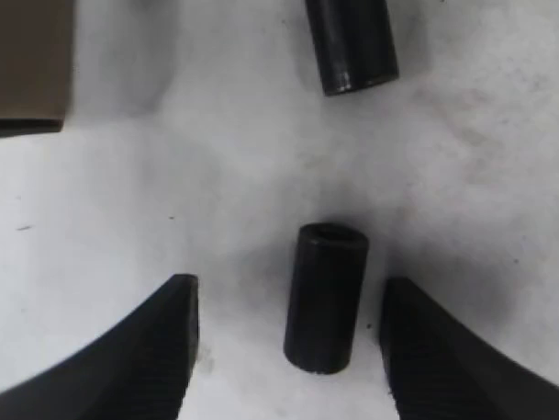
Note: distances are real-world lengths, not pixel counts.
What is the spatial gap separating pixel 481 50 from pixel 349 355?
8.1 cm

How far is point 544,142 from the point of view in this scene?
0.351 feet

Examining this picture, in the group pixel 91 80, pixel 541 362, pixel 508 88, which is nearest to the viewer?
pixel 541 362

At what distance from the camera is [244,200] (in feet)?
0.41

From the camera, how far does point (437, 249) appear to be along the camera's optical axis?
0.387 feet

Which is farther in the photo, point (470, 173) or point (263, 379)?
point (263, 379)

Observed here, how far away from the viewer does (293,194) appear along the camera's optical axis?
122mm

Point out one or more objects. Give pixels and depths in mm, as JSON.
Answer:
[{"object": "bench", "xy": [222, 169], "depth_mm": 124}, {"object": "loose sleeve", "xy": [327, 299], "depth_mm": 113}]

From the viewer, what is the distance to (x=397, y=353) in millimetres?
117

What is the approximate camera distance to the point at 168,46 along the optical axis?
0.12 m

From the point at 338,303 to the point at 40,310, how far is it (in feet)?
0.32

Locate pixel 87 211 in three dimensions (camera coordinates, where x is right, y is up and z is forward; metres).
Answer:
(-0.057, 0.000, 0.136)

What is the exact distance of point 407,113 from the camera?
111mm

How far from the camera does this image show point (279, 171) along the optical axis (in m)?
0.12

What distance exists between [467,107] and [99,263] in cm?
11.2

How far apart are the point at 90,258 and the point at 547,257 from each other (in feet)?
0.41

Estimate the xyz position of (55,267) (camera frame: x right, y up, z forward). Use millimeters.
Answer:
(-69, -18, 142)
